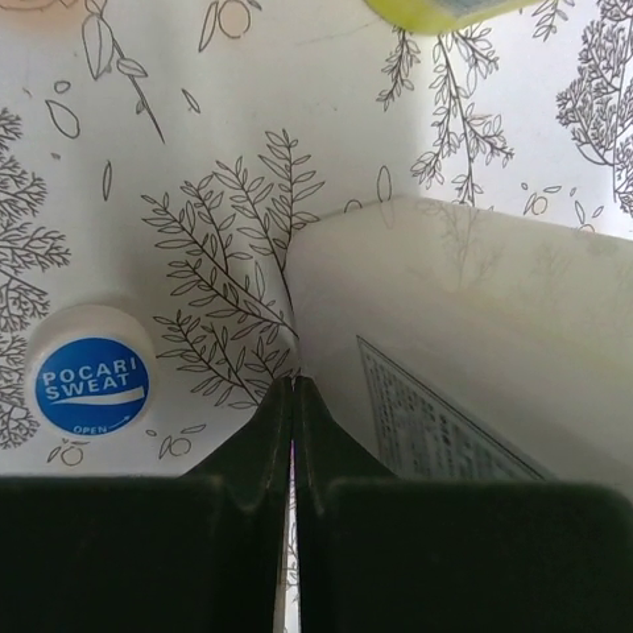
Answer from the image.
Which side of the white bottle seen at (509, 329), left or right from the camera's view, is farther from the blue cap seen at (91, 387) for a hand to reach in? Right.
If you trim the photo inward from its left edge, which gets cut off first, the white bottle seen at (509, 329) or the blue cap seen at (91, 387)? The blue cap.
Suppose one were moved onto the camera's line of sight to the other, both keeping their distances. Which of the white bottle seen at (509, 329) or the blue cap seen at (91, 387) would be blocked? The blue cap.
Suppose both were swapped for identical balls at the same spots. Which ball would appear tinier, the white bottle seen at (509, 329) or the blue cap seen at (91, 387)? The blue cap.
